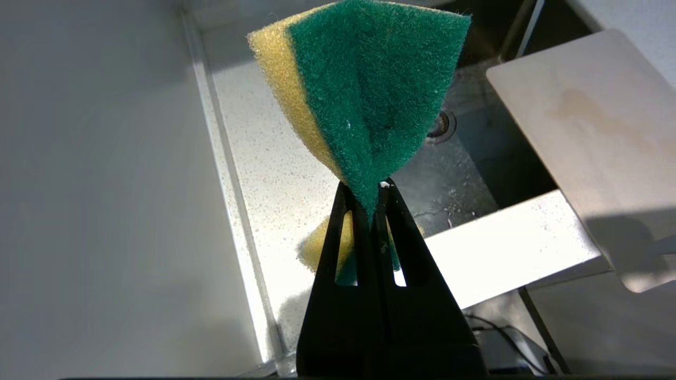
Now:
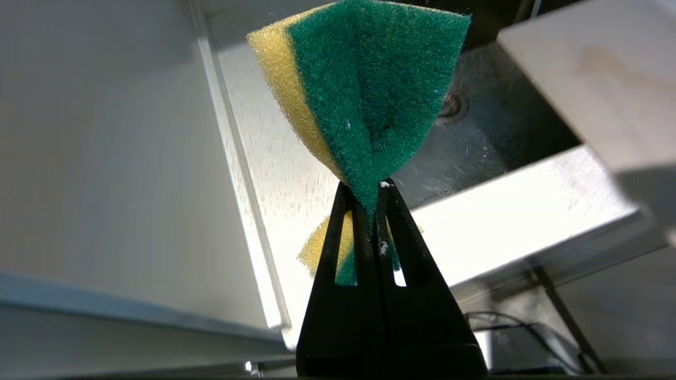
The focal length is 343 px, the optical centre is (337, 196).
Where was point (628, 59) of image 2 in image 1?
[603, 105]
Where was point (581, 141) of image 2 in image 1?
[556, 185]
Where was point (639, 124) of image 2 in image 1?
[608, 171]
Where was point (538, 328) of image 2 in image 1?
[509, 330]
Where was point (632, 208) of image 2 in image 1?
[596, 252]
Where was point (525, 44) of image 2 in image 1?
[511, 83]
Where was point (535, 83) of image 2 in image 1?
[518, 124]
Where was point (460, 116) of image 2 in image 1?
[447, 136]
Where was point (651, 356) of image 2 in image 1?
[608, 361]
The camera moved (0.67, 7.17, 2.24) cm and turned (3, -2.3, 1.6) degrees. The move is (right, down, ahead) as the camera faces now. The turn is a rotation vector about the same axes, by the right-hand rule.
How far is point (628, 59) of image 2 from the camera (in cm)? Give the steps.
Same point in image 1: (603, 105)
Lens distortion: small
With the camera's turn undone = (603, 105) rotated by (-3, 2.3, -1.6) degrees = (620, 114)
Disparity in y = 114 - 59 = 55 px
Pixels from centre = 114 - 196 = -82 px
Depth = (focal length * move down - pixels from centre * move ahead) / disparity = (343 * 7.17 - (-82) * 2.24) / 55 = (2459.31 - (-183.68)) / 55 = 2642.99 / 55 = 48.1 cm
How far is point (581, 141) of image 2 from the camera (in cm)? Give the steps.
Same point in image 1: (556, 185)
Lens distortion: small
With the camera's turn undone = (556, 185) rotated by (-3, 2.3, -1.6) degrees = (576, 196)
Disparity in y = 196 - 141 = 55 px
Pixels from centre = 196 - 196 = 0 px
Depth = (focal length * move down - pixels from centre * move ahead) / disparity = (343 * 7.17 - 0 * 2.24) / 55 = (2459.31 - 0) / 55 = 2459.31 / 55 = 44.7 cm
